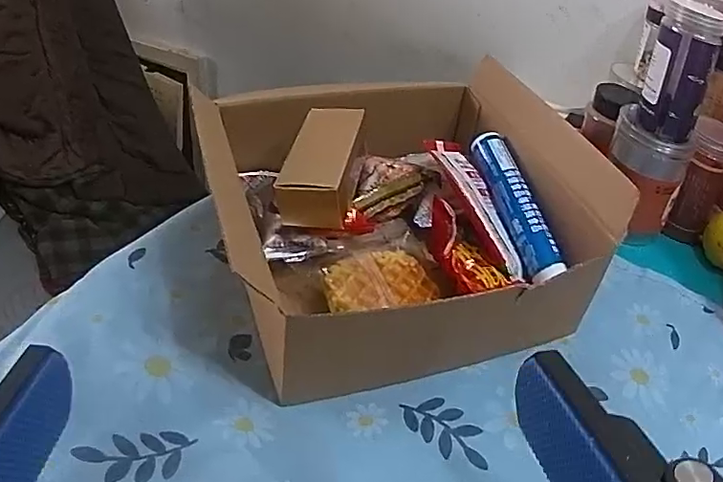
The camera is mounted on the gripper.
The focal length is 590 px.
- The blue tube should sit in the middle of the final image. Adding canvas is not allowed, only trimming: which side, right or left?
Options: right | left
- left
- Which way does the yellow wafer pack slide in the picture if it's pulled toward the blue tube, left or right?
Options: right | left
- right
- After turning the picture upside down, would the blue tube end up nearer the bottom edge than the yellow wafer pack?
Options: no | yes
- yes
